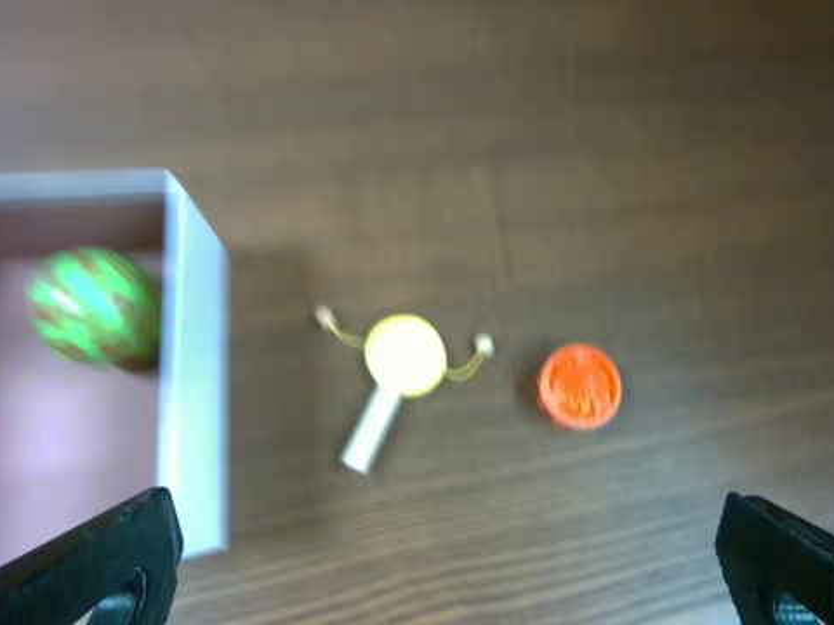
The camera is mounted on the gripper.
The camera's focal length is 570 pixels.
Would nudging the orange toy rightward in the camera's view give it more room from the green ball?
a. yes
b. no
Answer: a. yes
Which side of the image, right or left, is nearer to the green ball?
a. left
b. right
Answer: a. left
